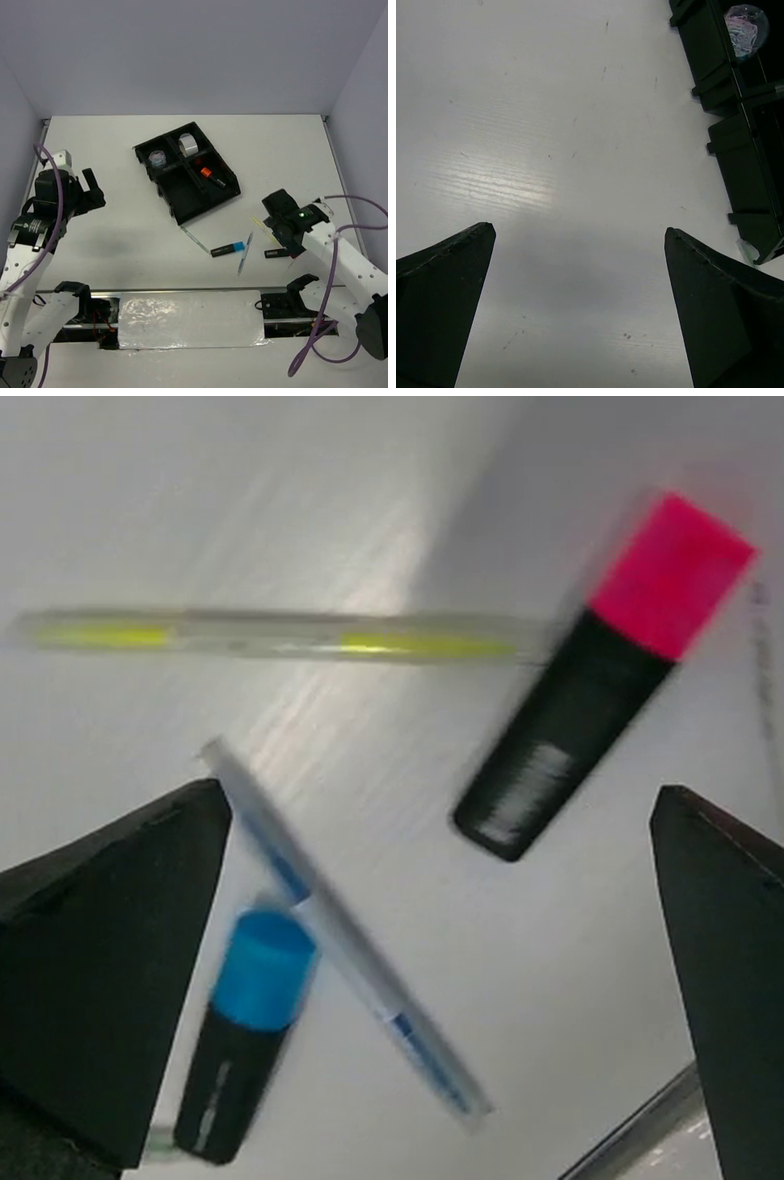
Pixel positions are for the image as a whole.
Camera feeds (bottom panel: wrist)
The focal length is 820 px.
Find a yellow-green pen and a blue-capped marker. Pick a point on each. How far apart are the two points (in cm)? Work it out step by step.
Yellow-green pen: at (281, 636), depth: about 22.2 cm
Blue-capped marker: at (241, 1029), depth: about 25.2 cm
Gap in the image plane: about 12.1 cm
Depth gap = 25.2 - 22.2 = 3.0 cm
Total distance = sqrt(gap in the image plane^2 + depth gap^2) = sqrt(12.1^2 + 3.0^2) = 12.5 cm
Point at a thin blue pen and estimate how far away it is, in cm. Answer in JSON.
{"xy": [346, 938], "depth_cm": 25.1}
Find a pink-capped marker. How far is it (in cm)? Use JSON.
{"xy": [608, 671], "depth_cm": 19.8}
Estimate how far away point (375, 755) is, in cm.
23.1
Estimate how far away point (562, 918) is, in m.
0.240
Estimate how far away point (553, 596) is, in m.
0.209
